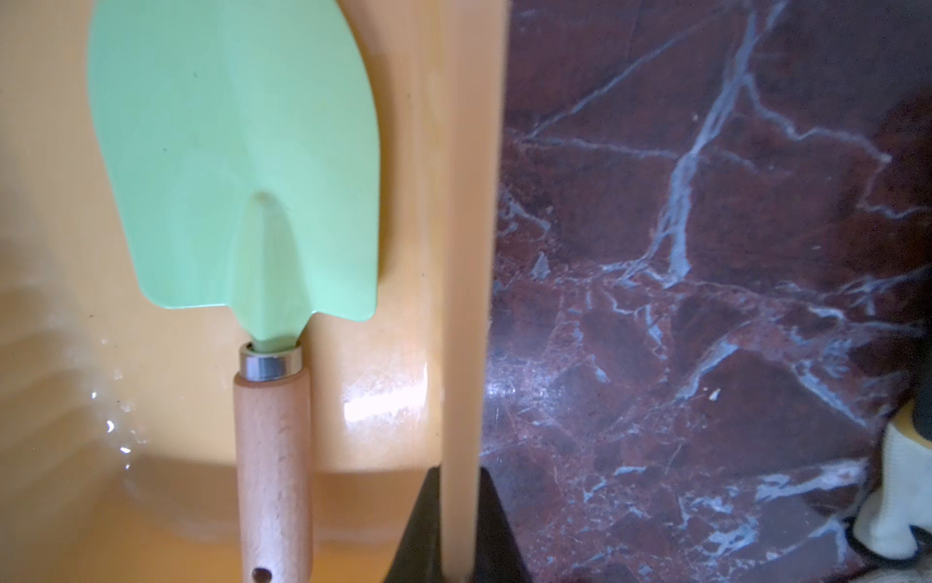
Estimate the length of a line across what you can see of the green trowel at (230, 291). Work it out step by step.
Physical size ≈ 6.9 cm
Endpoints: (142, 291), (375, 291)
Apparent size = 375 - 142 = 233 px
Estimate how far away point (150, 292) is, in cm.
9.8
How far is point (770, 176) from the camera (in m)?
0.108
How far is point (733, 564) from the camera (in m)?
0.181
